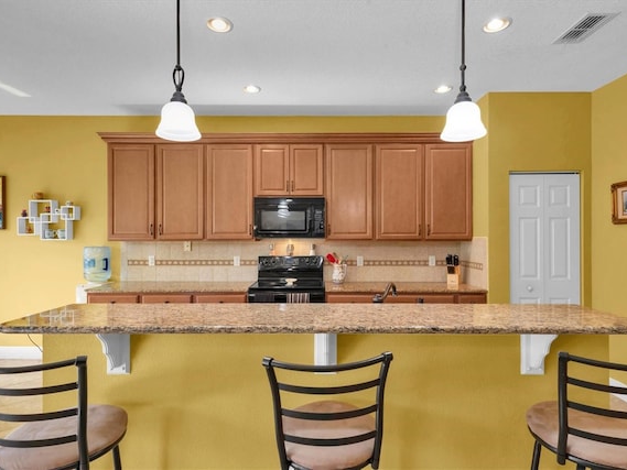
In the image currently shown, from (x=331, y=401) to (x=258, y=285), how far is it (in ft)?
7.28

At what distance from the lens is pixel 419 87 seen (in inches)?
130

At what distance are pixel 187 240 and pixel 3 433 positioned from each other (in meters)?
1.99

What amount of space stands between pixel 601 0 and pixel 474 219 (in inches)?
78.8

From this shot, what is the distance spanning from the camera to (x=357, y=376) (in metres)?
1.70

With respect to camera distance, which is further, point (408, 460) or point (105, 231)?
point (105, 231)

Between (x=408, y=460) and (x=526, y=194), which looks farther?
(x=526, y=194)

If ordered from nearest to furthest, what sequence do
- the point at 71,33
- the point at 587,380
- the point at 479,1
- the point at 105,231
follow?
the point at 587,380 → the point at 479,1 → the point at 71,33 → the point at 105,231

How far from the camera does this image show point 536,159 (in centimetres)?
342

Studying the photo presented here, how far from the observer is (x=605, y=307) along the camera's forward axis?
130 inches

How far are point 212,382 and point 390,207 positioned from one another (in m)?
2.57

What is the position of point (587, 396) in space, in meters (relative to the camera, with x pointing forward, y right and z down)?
(1.68, 1.25, 0.74)

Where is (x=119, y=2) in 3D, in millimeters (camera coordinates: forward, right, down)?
(2168, -1106, -1328)

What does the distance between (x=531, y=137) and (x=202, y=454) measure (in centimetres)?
359

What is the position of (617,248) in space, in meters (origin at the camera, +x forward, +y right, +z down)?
(3.17, 2.62, 0.11)

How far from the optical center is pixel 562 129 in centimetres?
342

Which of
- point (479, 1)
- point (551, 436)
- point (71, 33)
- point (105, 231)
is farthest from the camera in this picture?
point (105, 231)

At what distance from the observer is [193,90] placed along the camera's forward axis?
3.40 metres

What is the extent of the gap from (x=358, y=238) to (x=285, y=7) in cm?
220

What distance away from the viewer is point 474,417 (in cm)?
170

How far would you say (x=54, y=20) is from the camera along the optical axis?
7.73 ft

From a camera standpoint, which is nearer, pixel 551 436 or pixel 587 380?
pixel 551 436

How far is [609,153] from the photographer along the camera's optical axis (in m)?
3.23
